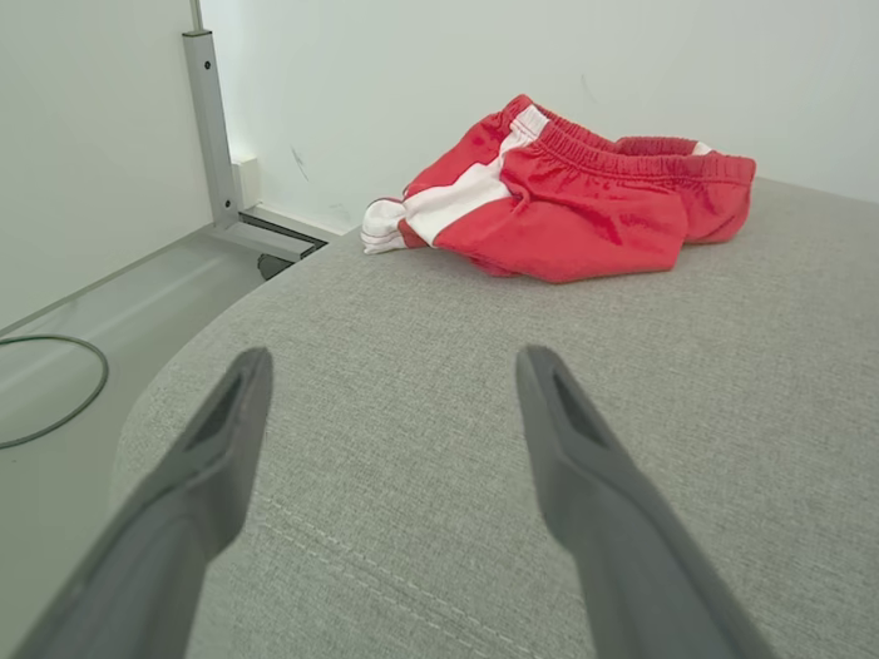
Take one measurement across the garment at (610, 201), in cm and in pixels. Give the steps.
Real span ≈ 20.3 cm
Opposite edges: (424, 170), (743, 224)
Apparent span = √((743 - 424)² + (224 - 170)²) = 324 px
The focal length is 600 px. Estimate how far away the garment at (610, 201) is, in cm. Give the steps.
Depth = focal length × real span / apparent span = 600 × 20.3 / 324 = 37.6 cm
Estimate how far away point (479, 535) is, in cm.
24.2
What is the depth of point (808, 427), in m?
0.25
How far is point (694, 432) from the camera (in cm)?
25.7
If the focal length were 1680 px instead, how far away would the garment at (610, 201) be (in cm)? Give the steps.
Depth = focal length × real span / apparent span = 1680 × 20.3 / 324 = 105.3 cm
